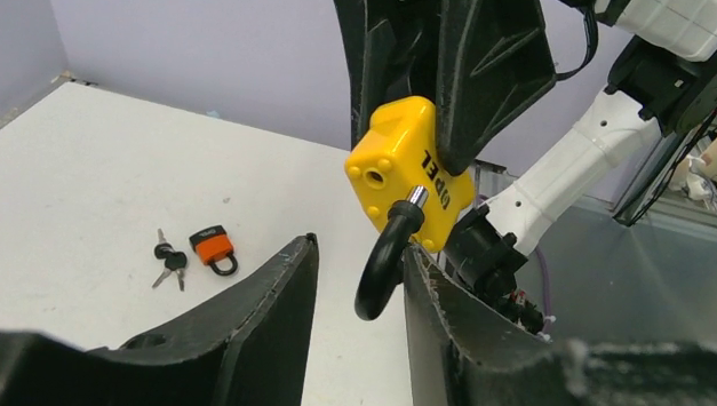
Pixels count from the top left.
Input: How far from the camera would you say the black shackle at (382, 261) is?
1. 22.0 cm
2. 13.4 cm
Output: 2
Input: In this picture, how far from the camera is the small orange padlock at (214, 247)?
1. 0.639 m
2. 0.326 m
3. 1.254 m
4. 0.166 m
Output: 1
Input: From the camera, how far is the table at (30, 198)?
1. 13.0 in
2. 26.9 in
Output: 2
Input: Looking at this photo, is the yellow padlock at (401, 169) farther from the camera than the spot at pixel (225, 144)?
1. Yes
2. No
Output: 2
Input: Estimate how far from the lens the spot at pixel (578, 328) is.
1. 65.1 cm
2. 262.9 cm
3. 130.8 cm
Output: 1
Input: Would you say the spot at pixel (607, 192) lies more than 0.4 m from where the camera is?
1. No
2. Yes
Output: 2
